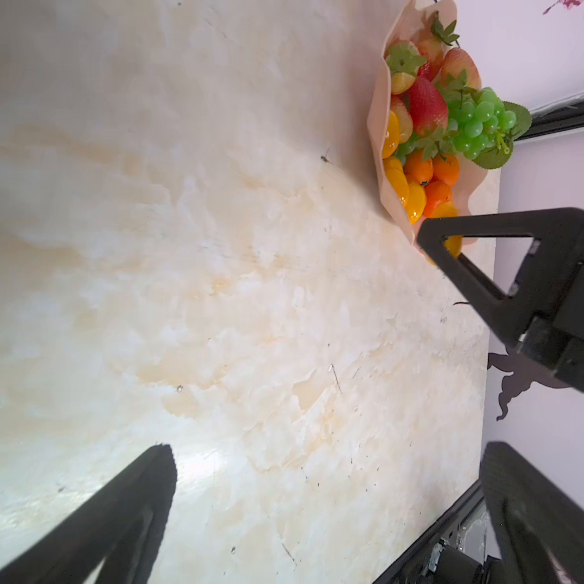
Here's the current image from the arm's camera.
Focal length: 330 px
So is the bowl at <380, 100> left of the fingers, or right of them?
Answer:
right
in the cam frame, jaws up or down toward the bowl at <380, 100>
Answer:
up
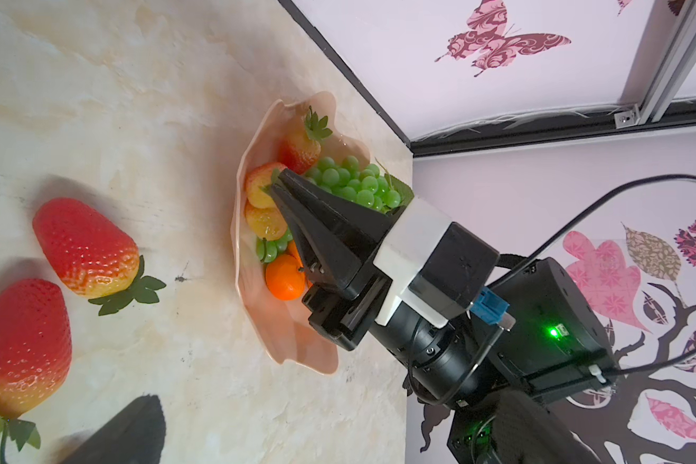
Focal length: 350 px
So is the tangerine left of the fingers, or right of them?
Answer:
left
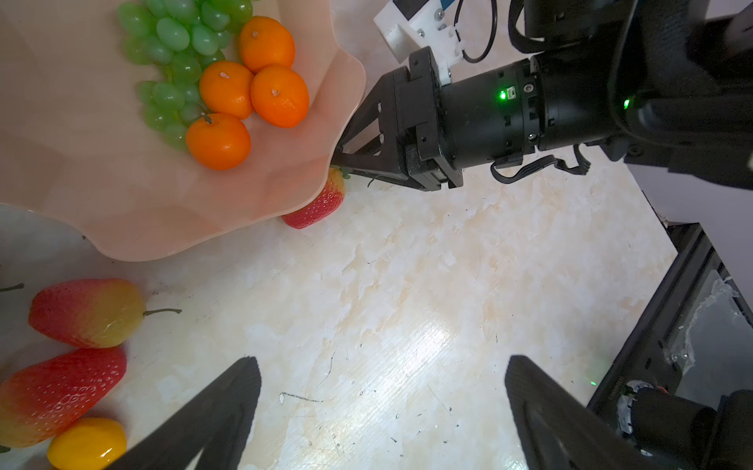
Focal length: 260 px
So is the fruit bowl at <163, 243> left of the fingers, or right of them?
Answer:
left
